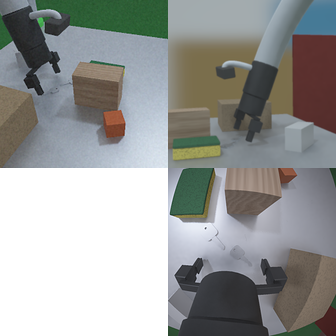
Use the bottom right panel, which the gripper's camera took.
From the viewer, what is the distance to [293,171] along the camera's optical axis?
0.118 metres

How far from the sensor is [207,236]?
132 millimetres

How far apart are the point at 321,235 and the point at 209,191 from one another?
10.38 inches

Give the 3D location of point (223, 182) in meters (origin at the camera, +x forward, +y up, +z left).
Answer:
(0.126, 0.122, 0.045)

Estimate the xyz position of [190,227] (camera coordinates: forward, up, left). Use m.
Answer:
(0.126, 0.041, 0.100)

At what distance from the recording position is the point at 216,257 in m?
0.143

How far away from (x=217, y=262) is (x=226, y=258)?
0.052ft

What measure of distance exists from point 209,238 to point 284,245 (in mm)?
133

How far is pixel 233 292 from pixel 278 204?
0.164m

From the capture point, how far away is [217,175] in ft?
0.396

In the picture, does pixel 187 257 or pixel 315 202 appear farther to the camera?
pixel 315 202

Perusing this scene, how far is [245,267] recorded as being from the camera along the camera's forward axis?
0.158m

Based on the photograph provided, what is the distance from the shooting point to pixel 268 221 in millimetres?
155

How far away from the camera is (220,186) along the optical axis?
127 millimetres

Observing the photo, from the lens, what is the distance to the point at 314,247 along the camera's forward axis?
0.191 metres

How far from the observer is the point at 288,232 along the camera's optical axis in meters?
0.167

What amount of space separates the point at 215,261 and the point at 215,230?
0.050m

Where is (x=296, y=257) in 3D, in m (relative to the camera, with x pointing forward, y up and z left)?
(0.152, -0.009, -0.079)

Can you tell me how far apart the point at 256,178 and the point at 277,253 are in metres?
0.130
